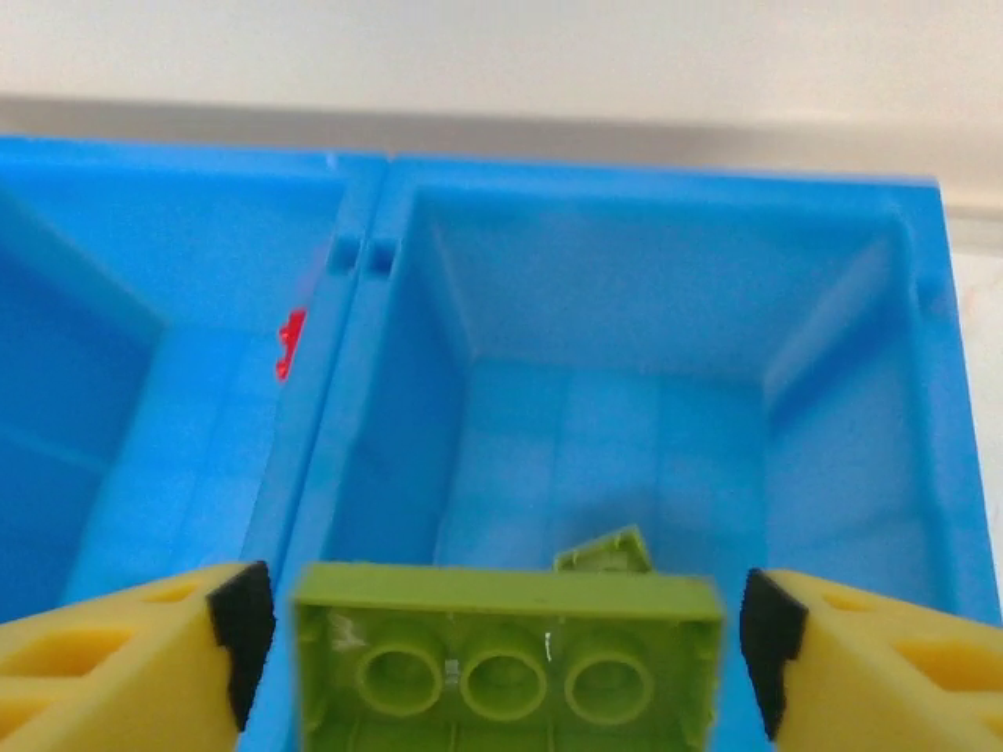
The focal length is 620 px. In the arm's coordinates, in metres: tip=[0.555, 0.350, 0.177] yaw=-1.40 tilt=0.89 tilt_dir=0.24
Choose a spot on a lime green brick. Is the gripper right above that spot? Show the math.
Lime green brick: pixel (505, 666)
Going straight down, the gripper lands at: (507, 596)
Error right in the picture ≈ -0.001 m
Error up in the picture ≈ -0.010 m
Picture right, in the arm's axes = (cos(yaw), sin(yaw)) = (cos(-1.40), sin(-1.40)) = (0.170, -0.985)
Picture up, in the arm's axes = (-sin(yaw), cos(yaw)) = (0.985, 0.170)
Move = error right · picture right + error up · picture up = -0.001 · (0.170, -0.985) + (-0.010) · (0.985, 0.170) = (-0.010, -0.001) m
New position = tip + move = (0.555, 0.350) + (-0.010, -0.001) = (0.545, 0.349) m
Distance to move = √((-0.010)² + (-0.001)²) = 0.010 m
Lined up (within 0.02 m)? 0.010 < 0.02, so yes
